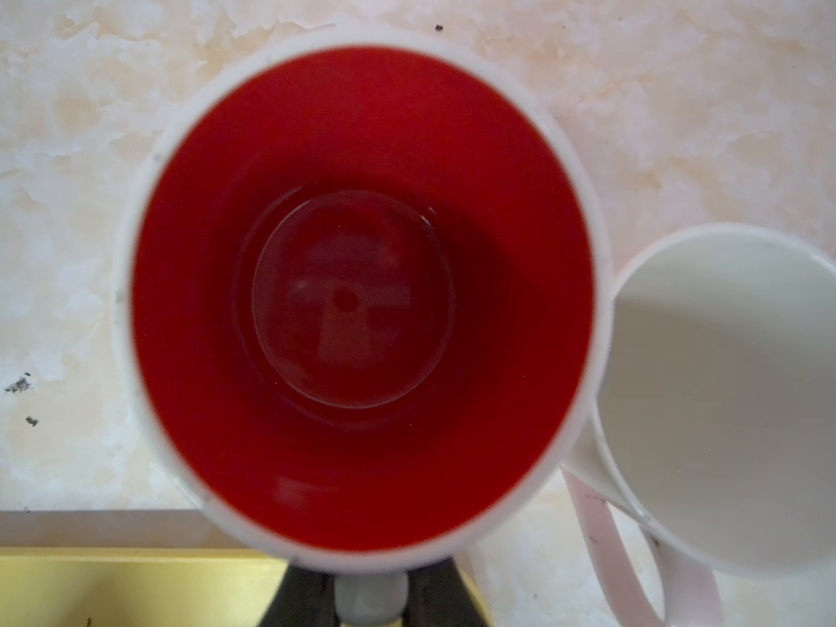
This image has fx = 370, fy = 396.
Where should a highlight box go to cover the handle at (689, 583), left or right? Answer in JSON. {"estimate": "right"}
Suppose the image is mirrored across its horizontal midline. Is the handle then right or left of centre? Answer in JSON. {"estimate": "right"}
